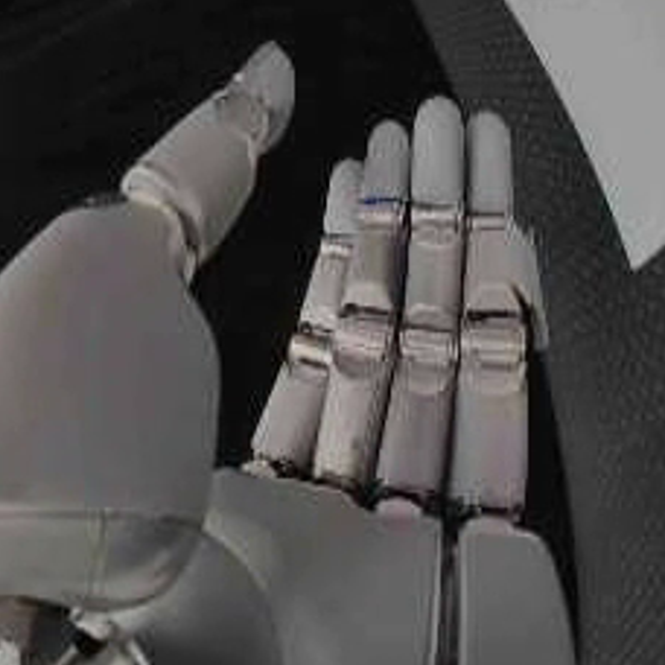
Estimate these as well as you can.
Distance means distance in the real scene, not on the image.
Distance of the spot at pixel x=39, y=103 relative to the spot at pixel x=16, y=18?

They're about 486 millimetres apart.

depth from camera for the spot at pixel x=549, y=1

Looks like 198 millimetres.

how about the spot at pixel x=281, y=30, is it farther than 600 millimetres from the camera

yep

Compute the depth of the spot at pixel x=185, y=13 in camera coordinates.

That's 931 millimetres.

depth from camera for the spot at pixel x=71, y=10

It's 943 millimetres away.

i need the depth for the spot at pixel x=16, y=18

It's roughly 938 millimetres from the lens.

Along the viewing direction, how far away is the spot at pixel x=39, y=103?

I'd estimate 868 millimetres.

